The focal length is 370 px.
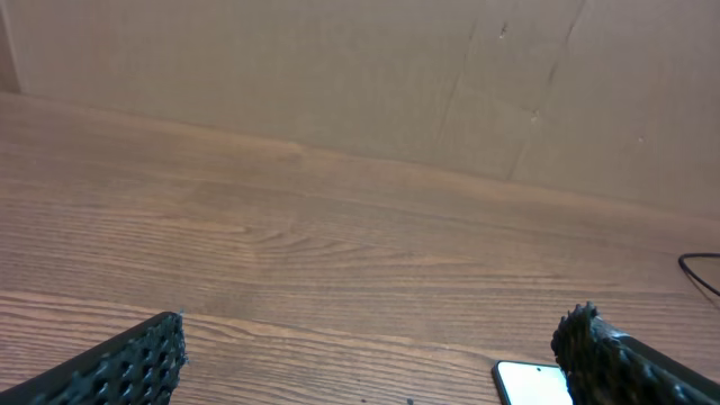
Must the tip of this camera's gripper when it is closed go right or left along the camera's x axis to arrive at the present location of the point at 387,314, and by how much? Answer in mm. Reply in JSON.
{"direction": "right", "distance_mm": 24}

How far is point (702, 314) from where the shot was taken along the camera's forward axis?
0.414m

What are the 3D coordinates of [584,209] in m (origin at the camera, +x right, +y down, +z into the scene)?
(0.369, 0.011, 0.600)

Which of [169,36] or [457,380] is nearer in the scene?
[457,380]

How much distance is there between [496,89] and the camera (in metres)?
0.577

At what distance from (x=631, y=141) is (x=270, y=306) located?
2.144ft

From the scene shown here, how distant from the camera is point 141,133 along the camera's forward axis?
532 millimetres

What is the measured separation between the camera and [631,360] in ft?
0.222

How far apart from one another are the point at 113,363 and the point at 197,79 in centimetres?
57.8

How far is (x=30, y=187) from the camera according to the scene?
1.247 ft

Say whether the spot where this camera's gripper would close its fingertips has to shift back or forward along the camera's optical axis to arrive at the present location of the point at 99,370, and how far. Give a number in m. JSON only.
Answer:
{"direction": "back", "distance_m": 0.028}

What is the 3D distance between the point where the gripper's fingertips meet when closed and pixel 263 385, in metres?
0.189

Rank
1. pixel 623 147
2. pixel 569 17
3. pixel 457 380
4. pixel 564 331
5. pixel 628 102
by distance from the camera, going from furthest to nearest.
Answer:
pixel 623 147 → pixel 628 102 → pixel 569 17 → pixel 457 380 → pixel 564 331

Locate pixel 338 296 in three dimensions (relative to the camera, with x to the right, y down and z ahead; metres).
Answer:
(-0.021, 0.084, 0.332)

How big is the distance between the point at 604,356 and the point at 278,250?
0.324 metres

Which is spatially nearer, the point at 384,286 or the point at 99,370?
the point at 99,370

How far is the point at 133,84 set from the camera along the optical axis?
0.565 meters

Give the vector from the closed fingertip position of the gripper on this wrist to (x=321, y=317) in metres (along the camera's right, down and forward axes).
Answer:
(-0.033, 0.063, 0.212)

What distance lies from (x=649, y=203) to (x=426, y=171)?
44.0 cm

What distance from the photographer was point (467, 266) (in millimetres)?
409

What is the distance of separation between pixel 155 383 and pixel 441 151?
58.7 centimetres

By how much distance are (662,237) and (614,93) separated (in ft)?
0.787

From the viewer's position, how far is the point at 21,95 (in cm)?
56.6

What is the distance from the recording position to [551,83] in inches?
22.56

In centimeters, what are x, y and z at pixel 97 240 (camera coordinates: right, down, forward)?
(-24.3, 3.4, 33.3)

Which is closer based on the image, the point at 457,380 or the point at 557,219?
the point at 457,380

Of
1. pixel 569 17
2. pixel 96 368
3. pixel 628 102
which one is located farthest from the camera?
pixel 628 102
